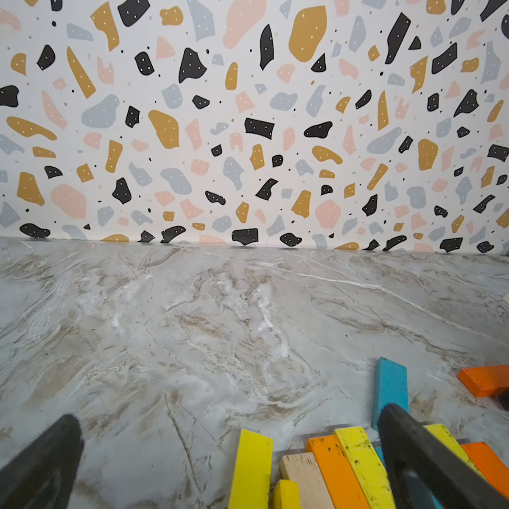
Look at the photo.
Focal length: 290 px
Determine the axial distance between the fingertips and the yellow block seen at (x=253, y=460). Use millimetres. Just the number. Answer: 82
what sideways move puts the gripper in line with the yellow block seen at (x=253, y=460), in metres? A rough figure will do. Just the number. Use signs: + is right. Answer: 0.03
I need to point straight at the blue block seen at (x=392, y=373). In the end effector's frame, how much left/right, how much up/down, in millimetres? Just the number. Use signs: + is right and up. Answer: [200, -166]
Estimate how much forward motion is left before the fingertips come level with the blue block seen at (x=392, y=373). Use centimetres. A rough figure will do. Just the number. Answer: 18
